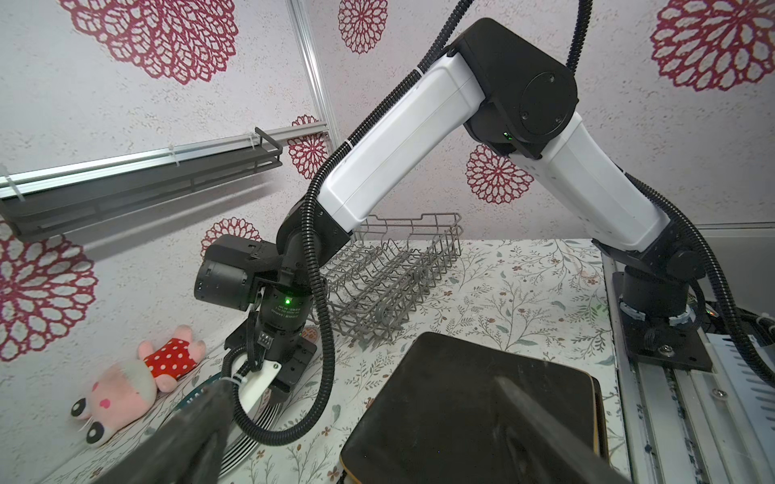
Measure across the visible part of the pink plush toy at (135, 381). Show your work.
True size ~ 9.3 cm
Opposite edges: (120, 362), (153, 402)
Size in the image = sqrt((153 - 120)**2 + (402 - 362)**2) = 52 px
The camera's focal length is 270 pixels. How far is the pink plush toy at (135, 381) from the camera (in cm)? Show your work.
Depth = focal length * true size / size in the image = 270 * 9.3 / 52 = 48.3 cm
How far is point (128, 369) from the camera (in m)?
0.50
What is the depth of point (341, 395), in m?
0.42
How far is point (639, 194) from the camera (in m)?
0.32
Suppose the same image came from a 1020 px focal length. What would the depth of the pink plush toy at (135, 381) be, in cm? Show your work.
Depth = focal length * true size / size in the image = 1020 * 9.3 / 52 = 182.4 cm
